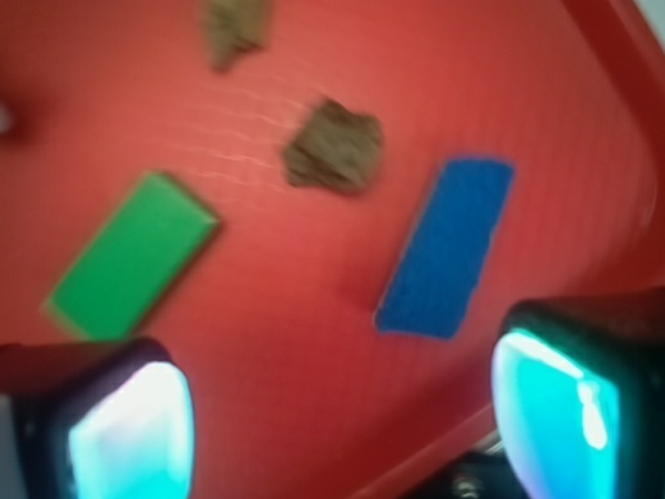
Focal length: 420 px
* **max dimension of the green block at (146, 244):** 2.6 in.
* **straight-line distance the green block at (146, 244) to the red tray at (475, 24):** 6.1 in.
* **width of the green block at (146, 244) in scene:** 1.2 in.
